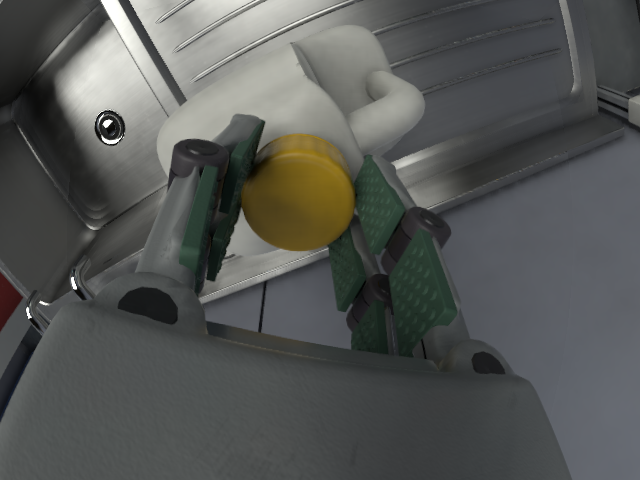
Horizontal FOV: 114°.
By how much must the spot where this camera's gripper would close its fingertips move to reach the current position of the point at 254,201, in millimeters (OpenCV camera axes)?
(-17, -2, -3)

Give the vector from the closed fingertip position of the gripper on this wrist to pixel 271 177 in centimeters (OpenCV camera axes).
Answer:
(-1.0, -1.0, -0.9)

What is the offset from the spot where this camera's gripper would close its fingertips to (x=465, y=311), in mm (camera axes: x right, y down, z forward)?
(139, 78, 136)

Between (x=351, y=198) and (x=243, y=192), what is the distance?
0.140 feet

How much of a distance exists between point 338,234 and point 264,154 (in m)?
0.045

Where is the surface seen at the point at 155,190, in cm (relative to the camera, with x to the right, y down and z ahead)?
(-39.9, -12.0, 70.5)

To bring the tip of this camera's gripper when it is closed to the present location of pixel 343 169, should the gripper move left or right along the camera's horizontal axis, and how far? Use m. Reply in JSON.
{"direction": "right", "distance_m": 0.018}

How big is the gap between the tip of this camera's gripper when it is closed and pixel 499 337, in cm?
20.8

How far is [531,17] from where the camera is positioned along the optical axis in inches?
11.21

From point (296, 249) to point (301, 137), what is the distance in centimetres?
4.8

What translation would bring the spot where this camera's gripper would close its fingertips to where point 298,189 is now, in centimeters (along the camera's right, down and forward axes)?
(0.0, -0.6, -0.5)

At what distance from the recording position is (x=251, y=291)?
430 mm

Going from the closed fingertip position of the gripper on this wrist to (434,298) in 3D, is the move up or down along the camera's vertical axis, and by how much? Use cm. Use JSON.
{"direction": "down", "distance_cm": 2.7}

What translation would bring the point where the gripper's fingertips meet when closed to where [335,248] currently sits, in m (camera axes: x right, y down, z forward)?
(0.016, 0.018, 0.018)

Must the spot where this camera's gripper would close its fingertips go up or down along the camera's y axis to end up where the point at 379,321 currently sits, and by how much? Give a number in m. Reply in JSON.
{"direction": "down", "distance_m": 0.039}

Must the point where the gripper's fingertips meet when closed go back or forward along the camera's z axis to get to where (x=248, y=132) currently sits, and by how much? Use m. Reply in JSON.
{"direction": "back", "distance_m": 0.025}

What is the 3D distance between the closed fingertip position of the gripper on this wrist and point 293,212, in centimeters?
0.3

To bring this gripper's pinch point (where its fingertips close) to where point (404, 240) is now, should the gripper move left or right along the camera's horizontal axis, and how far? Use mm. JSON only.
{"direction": "right", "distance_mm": 34}

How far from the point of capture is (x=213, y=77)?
1.091 ft

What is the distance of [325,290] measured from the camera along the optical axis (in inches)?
14.51
